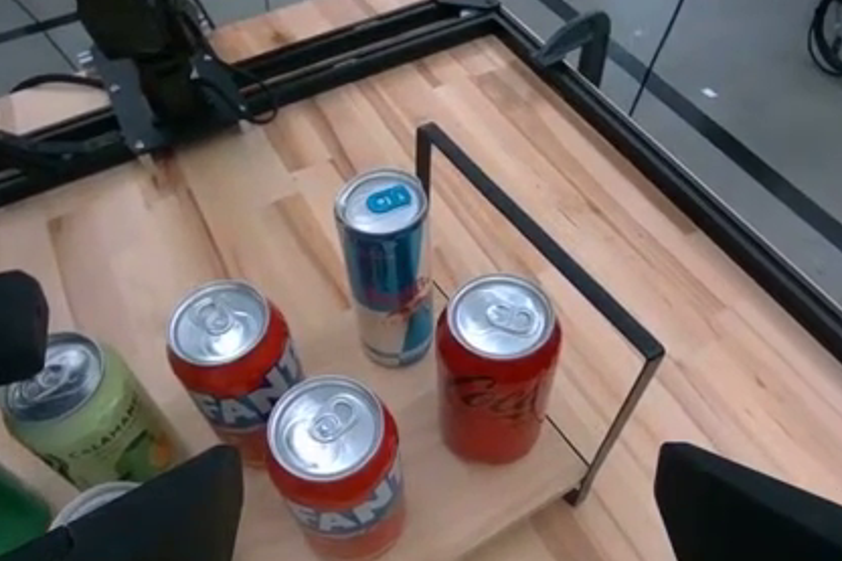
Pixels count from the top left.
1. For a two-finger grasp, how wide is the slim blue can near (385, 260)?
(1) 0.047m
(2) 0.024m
1
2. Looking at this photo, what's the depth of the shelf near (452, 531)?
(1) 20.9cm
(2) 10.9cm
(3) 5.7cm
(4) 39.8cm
4
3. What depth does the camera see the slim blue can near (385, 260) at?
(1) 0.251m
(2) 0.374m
2
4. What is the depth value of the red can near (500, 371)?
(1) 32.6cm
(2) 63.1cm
1
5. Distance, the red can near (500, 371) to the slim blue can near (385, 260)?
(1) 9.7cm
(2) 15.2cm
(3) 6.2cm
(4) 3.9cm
1
